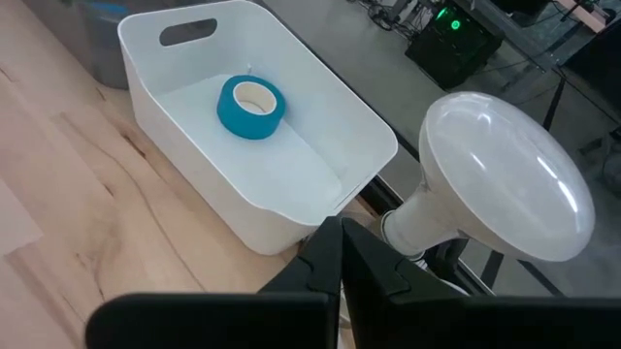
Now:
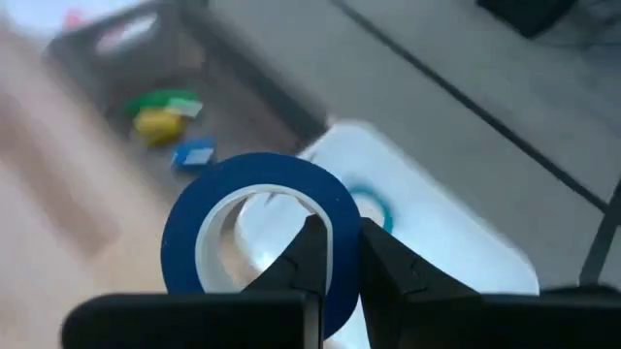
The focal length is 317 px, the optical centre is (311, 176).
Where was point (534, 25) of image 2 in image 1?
[448, 80]
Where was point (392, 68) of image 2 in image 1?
hidden
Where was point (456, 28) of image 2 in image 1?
[386, 69]
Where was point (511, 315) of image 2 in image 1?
on the gripper
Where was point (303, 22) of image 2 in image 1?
hidden
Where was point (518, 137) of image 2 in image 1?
hidden
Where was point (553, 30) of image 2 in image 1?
[462, 87]
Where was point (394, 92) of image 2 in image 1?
hidden
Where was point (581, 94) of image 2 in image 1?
hidden
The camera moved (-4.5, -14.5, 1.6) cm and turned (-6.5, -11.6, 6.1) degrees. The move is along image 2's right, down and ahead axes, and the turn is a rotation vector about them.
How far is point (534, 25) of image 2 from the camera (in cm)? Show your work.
Match in image 1: (448, 80)
Lens distortion: small
Without the rotation = (448, 80) rotated by (6.5, 11.6, -6.1) degrees = (526, 4)
Disparity in y = 4 - 25 = -21 px
Pixels from centre = 4 - 176 = -172 px
Depth = (focal length · move down - pixels from centre · move ahead) / disparity = (317 · (-14.5) - (-172) · 1.6) / (-21) = (-4596.5 - (-275.2)) / (-21) = -4321.3 / (-21) = 205.8 cm
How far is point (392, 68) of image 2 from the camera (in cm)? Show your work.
Match in image 1: hidden, so can't triangulate
Depth ≈ 169.6 cm
